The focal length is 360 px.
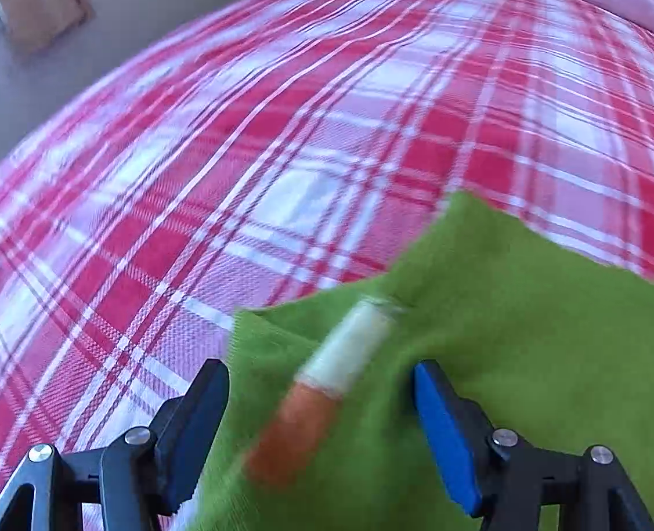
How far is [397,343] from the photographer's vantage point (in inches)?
5.11

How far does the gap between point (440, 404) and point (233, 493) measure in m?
0.074

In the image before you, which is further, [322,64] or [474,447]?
[322,64]

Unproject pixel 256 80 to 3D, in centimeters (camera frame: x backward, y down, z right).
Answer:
(-31.7, -18.4, -6.9)

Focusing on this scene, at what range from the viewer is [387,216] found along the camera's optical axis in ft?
0.620

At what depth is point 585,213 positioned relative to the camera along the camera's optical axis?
17.2 cm

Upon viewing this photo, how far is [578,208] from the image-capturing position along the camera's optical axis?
17.5 cm

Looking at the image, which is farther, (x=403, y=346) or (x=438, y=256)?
(x=438, y=256)

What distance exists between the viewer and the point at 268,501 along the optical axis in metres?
0.098

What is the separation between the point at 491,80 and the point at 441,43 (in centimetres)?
11.2

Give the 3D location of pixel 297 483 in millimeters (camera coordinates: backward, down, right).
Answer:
(-102, 72, -9)

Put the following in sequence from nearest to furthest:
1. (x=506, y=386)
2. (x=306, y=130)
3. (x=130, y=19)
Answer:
(x=506, y=386)
(x=306, y=130)
(x=130, y=19)

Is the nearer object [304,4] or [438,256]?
[438,256]

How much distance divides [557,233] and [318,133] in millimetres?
169

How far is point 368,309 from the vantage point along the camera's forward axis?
0.137 metres

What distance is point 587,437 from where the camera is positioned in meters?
0.098

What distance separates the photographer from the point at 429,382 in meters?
0.104

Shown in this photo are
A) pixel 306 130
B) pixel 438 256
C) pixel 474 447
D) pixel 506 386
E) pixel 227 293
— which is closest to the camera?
pixel 474 447

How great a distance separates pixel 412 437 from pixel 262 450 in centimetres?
5.2

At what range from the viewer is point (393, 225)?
0.185m

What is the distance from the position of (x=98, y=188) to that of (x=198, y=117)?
11.2cm

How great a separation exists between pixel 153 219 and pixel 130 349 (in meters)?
0.095

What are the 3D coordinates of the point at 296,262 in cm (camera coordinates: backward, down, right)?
(-18.0, -0.1, -1.5)
